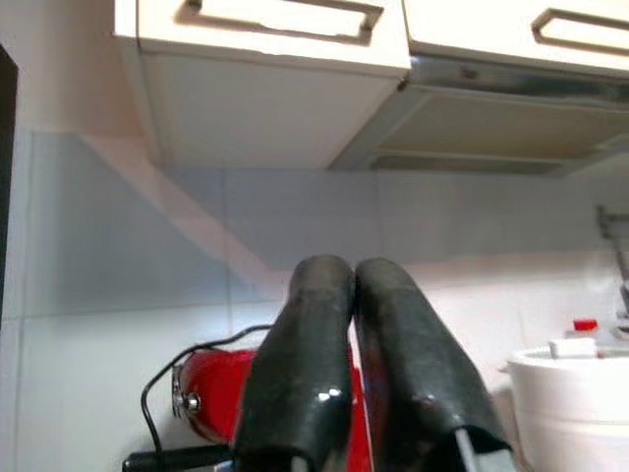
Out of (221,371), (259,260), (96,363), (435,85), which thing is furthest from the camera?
(259,260)

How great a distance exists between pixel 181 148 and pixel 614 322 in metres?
0.856

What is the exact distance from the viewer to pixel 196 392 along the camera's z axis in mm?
428

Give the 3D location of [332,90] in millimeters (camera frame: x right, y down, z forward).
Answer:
(20, -183, 493)

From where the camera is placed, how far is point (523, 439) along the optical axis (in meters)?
0.612

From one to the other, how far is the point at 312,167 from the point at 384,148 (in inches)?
5.48

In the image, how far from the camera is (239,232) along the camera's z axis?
691mm

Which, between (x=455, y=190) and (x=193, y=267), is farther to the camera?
(x=455, y=190)

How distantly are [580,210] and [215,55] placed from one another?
2.911ft

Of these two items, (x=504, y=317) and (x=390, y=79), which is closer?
(x=390, y=79)

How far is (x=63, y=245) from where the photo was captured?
0.609m

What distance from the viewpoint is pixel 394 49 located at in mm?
463

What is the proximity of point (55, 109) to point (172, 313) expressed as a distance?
391 mm

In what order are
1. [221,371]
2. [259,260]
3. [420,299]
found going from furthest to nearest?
[259,260]
[221,371]
[420,299]

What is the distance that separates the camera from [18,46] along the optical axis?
2.176 feet

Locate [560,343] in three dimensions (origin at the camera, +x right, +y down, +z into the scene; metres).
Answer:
(0.386, 0.166, 0.624)

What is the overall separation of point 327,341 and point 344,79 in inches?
17.95

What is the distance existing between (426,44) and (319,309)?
1.613 feet

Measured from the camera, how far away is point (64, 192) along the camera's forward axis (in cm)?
62.8

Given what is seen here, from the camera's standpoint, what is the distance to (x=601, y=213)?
3.054 ft

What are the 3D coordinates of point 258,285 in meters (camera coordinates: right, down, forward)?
(-0.098, 0.081, 0.681)

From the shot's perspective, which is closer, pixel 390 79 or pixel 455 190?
pixel 390 79

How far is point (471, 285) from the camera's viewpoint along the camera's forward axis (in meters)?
0.807
